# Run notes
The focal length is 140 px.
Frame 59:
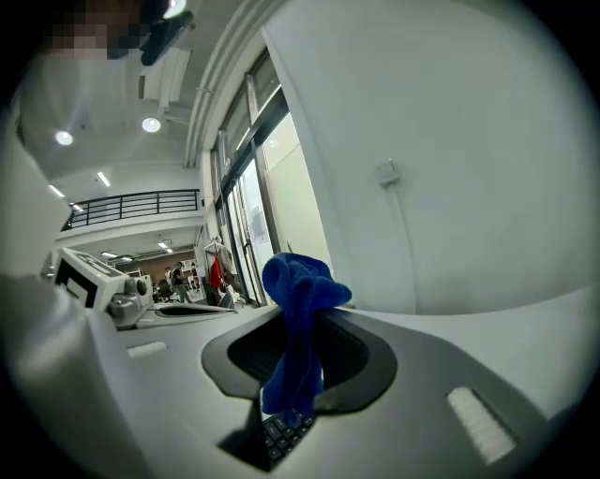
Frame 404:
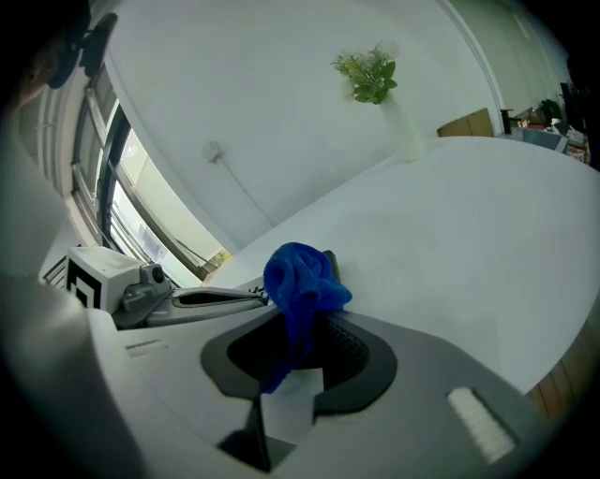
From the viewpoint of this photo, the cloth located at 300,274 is 0.10 m away.
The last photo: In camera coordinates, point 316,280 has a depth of 0.10 m.
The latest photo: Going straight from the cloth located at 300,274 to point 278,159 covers 0.66 m.
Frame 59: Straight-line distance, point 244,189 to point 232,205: 0.65 m.
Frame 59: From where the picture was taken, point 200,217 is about 4.07 m away.
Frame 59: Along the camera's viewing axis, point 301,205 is 1.35 m out.
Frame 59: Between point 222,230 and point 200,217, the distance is 1.46 m.
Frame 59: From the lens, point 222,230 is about 3.48 m away.
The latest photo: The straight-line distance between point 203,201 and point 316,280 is 0.87 m.
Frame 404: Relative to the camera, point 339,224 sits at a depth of 0.30 m.
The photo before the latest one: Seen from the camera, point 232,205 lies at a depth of 2.69 m.
